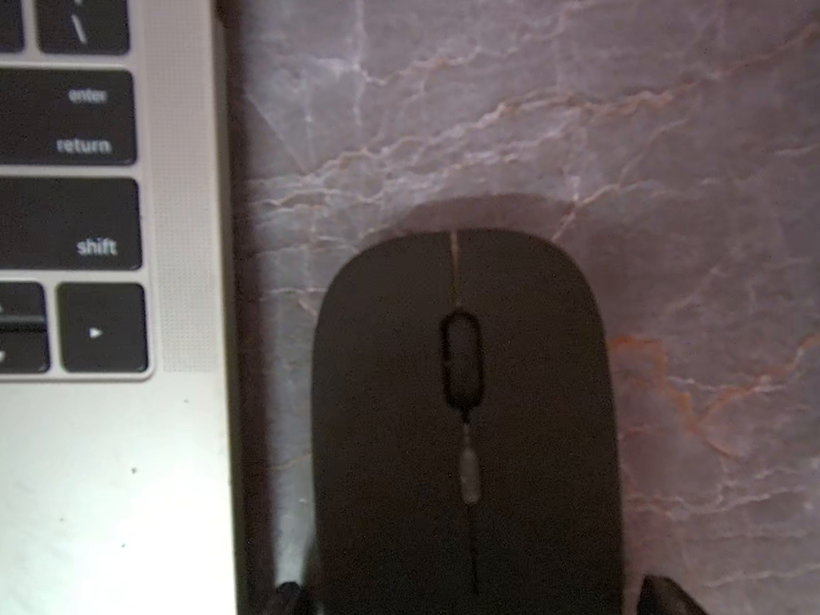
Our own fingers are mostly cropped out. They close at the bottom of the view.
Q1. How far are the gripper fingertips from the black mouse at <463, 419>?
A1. 0.044 meters, roughly.

